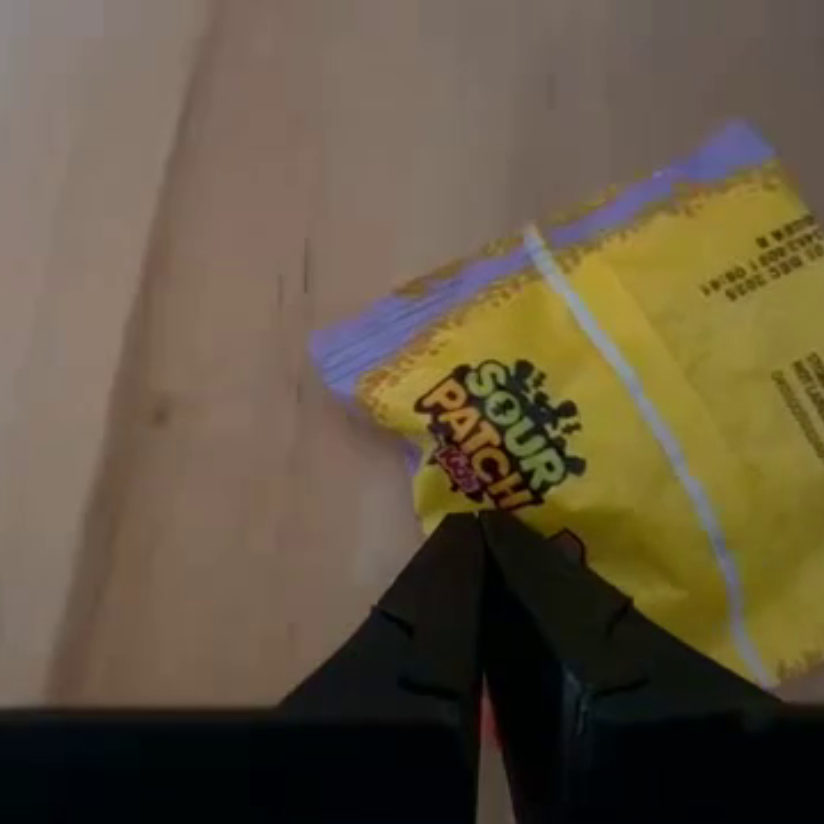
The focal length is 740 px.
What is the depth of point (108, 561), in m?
0.12
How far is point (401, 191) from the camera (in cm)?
13.5
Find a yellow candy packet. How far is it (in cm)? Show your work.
Location: (632, 376)
Edges: (529, 226), (792, 674)
Size in pixels = sqrt((792 - 529)**2 + (674 - 226)**2) = 519 px
Real size ~ 7.8 cm
Depth = focal length * real size / size in pixels = 740 * 7.8 / 519 = 11.1 cm
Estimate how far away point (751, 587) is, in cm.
10.5
